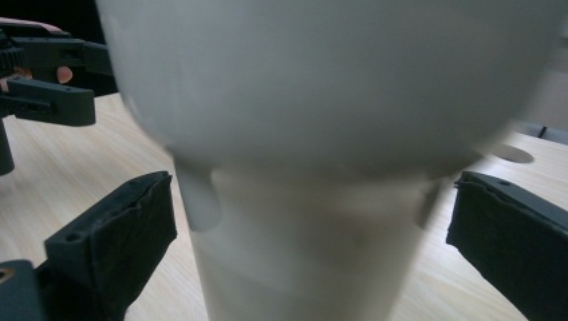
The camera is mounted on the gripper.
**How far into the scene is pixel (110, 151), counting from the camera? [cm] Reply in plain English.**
From where the picture was taken, pixel (110, 151) is about 31 centimeters away.

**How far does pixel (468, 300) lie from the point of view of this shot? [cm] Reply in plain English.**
The depth of pixel (468, 300) is 18 centimeters.

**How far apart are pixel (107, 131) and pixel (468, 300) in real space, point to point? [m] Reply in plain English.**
Measured point to point, pixel (107, 131) and pixel (468, 300) are 0.39 meters apart.

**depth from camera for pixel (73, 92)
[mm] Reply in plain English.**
Pixel (73, 92) lies at roughly 167 millimeters from the camera.

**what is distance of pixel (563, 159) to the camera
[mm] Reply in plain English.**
Pixel (563, 159) lies at roughly 352 millimeters from the camera.

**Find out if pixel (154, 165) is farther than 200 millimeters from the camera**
yes

